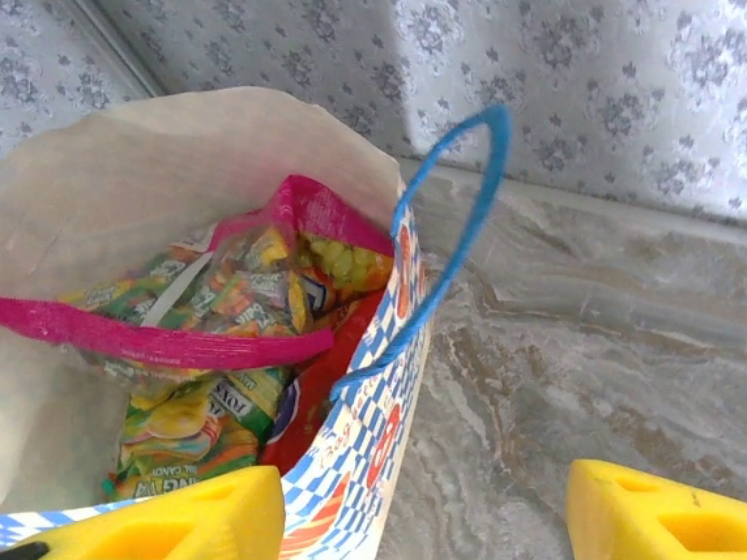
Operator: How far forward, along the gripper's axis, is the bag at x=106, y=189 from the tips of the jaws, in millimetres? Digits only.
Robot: 267
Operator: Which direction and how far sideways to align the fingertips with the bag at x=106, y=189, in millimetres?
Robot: 209 left
